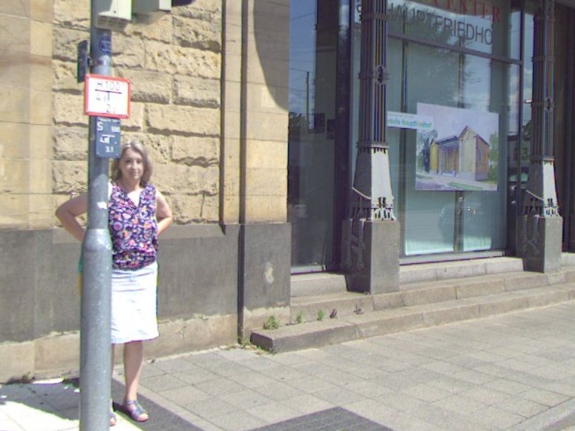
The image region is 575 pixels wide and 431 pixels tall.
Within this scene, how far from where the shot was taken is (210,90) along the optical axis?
628 centimetres

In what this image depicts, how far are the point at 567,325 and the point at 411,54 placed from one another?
11.5ft

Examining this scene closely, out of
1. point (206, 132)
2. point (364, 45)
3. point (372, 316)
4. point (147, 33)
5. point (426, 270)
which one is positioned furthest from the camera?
point (426, 270)

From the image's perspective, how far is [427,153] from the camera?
9027 millimetres

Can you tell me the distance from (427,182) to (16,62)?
17.4 feet

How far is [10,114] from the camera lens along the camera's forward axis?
16.8ft

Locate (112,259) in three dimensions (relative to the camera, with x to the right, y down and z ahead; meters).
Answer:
(-0.90, 0.22, 3.85)

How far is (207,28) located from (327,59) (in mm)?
2830

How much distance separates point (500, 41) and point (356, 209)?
389 cm

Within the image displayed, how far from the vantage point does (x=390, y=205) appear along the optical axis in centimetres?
784

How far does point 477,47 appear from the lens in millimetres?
9544

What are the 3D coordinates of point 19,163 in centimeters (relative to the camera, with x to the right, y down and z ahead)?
(-183, -34, 513)

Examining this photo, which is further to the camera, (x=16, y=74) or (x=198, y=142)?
(x=198, y=142)

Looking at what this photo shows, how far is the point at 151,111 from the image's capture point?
5.92m

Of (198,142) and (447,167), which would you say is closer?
(198,142)

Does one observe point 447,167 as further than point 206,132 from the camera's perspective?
Yes

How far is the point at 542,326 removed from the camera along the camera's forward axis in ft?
25.5

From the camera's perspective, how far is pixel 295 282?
7.26 m

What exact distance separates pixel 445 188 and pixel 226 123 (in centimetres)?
412

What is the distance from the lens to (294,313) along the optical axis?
6.82 m

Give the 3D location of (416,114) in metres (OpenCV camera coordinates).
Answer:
(1.53, -1.15, 8.85)

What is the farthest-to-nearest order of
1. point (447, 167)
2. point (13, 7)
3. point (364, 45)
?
point (447, 167) > point (364, 45) > point (13, 7)

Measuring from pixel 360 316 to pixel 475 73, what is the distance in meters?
4.25
